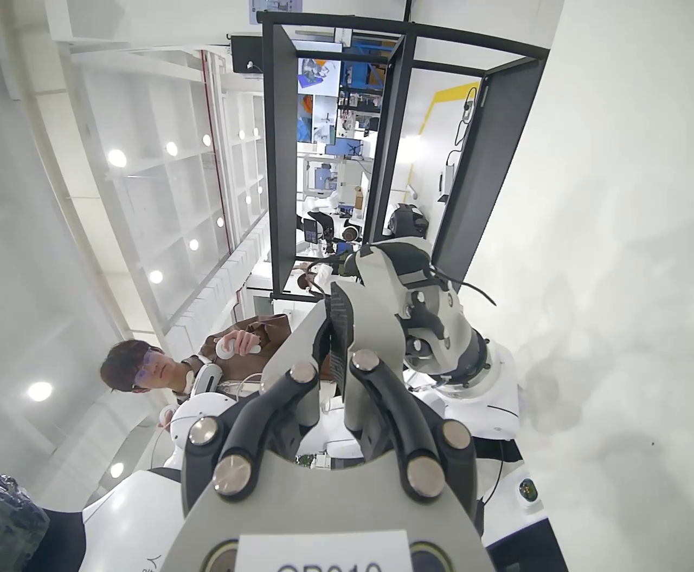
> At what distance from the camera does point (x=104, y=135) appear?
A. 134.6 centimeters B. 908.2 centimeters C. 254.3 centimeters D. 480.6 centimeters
C
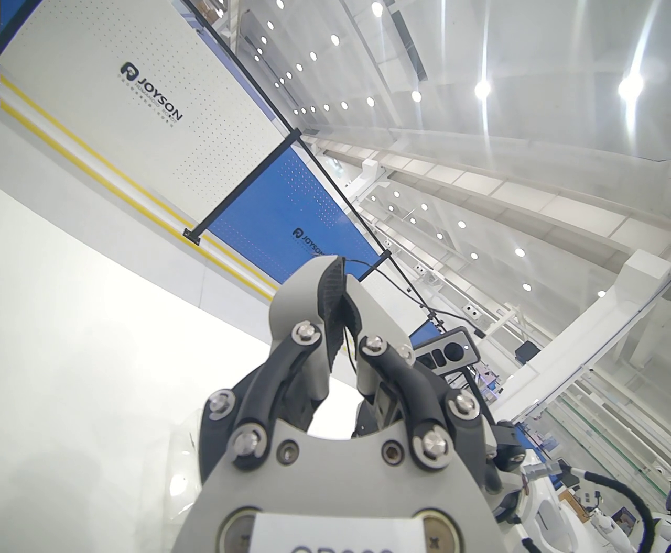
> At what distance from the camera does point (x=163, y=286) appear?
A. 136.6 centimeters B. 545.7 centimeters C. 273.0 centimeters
A
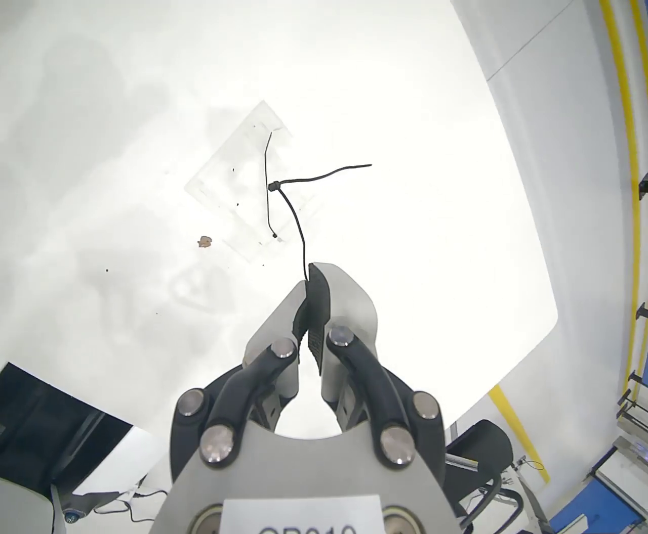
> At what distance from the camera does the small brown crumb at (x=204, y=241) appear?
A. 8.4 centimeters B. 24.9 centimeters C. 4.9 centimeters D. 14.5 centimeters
B
